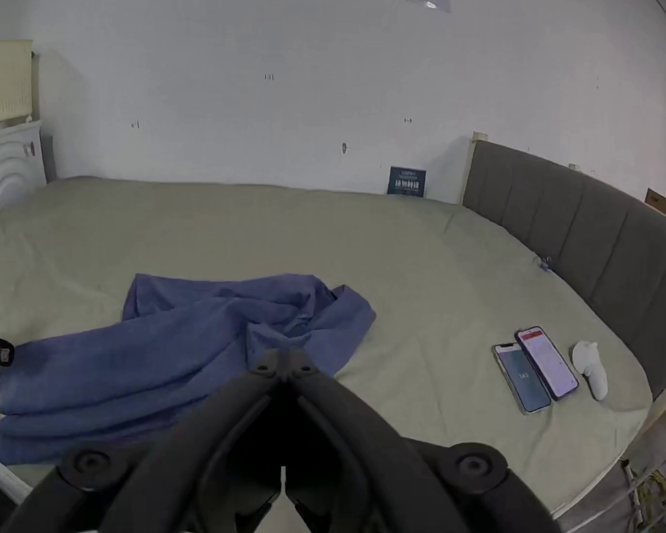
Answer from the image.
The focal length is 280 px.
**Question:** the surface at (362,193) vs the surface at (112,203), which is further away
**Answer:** the surface at (362,193)

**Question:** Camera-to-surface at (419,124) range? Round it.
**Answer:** 108cm

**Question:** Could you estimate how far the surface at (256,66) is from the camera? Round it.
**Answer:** 89cm

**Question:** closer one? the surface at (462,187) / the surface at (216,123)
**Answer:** the surface at (216,123)

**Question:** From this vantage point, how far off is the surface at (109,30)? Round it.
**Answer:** 64cm

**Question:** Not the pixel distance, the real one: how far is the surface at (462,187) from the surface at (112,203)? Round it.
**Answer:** 151cm

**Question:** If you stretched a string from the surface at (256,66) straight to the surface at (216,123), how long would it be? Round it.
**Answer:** 30cm

